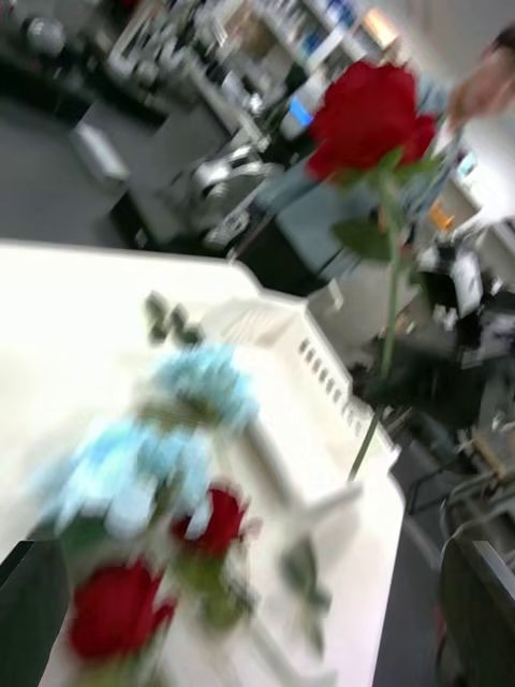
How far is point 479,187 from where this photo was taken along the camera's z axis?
459.7 cm

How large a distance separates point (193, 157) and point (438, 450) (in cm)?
356.5

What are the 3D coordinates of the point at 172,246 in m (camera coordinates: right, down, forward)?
(-0.445, -0.524, 2.257)

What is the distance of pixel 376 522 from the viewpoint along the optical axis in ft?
2.74

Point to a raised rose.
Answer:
[368, 118]

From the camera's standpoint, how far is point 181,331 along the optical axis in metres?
0.70

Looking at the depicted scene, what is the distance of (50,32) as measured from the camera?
2239 millimetres

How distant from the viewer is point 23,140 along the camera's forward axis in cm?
210.7

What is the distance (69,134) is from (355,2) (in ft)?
11.49

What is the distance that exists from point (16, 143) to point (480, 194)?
177.62 inches

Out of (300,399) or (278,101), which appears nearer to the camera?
(300,399)

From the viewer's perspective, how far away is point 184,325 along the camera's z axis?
0.71 metres

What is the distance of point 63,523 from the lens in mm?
332

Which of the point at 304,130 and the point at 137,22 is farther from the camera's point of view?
the point at 137,22

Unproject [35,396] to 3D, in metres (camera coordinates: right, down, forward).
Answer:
(-0.225, 0.054, 0.429)

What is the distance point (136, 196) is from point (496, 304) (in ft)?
7.33

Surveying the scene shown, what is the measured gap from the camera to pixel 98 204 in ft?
7.54

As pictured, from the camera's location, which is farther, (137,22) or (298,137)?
(137,22)
